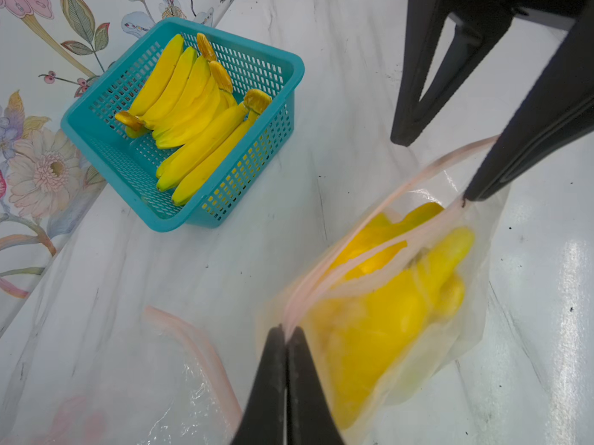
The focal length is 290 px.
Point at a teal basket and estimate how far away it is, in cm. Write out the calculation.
Location: (298, 66)
Edges: (118, 193), (265, 44)
Size in the image = sqrt((265 - 118)^2 + (193 - 44)^2) = 209 px
Real size: about 26.2 cm
Depth = focal length * real size / size in the image = 290 * 26.2 / 209 = 36.4 cm
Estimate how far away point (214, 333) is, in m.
0.34
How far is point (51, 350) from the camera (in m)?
0.40
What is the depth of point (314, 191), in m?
0.39
